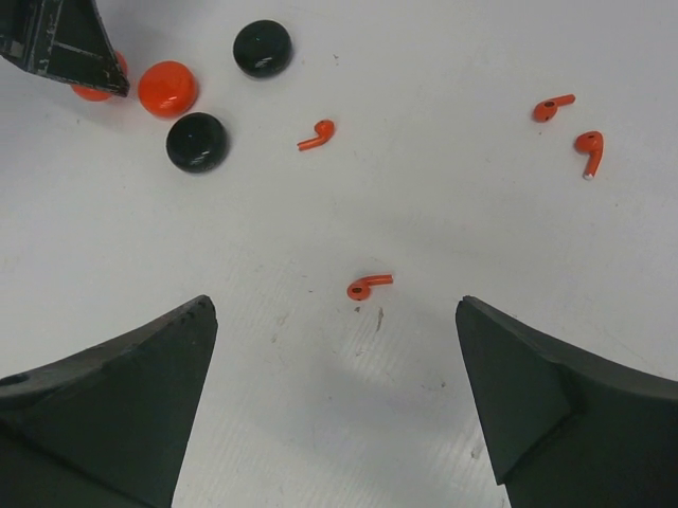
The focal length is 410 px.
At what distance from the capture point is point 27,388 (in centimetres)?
6.9

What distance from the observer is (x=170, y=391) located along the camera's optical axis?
0.109m

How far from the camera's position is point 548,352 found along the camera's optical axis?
0.093 meters

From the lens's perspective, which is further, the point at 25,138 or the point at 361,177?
the point at 25,138

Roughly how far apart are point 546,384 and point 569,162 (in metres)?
0.244

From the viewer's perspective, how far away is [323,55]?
13.34 inches

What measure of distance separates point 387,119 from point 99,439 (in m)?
0.286

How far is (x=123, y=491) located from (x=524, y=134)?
30.4cm

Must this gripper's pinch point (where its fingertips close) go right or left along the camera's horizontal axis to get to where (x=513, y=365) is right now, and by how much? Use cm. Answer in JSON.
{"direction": "right", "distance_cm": 4.5}

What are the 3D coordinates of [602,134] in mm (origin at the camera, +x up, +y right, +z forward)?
(84, 181, 282)

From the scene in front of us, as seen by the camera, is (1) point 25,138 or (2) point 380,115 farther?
(1) point 25,138

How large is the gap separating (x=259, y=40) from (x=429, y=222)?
0.202 metres

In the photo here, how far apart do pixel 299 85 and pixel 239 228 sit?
12.8 cm

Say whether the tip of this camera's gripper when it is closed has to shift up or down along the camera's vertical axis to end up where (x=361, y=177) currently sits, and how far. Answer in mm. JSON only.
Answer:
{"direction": "up", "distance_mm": 76}

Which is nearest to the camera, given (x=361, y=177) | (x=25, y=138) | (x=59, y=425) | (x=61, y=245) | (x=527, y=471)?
(x=59, y=425)

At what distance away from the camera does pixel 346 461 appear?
254mm

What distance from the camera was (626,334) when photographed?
247 millimetres

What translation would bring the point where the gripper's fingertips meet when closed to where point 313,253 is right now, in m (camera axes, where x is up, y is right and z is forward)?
(0.020, -0.018, 0.145)

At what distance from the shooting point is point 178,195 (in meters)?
0.326

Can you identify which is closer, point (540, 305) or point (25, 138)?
point (540, 305)

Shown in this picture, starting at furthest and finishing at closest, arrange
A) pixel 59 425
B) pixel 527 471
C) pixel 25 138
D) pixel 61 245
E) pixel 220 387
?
pixel 25 138, pixel 61 245, pixel 220 387, pixel 527 471, pixel 59 425

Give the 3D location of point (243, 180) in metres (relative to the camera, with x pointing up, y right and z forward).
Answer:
(0.059, -0.076, 0.320)

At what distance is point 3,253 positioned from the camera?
1.116ft

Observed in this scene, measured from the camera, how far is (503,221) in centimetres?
27.8

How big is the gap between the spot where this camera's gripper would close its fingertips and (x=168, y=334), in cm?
6.0

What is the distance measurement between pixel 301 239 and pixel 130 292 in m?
0.137

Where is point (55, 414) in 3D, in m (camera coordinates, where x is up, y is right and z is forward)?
(-0.025, -0.046, 0.066)
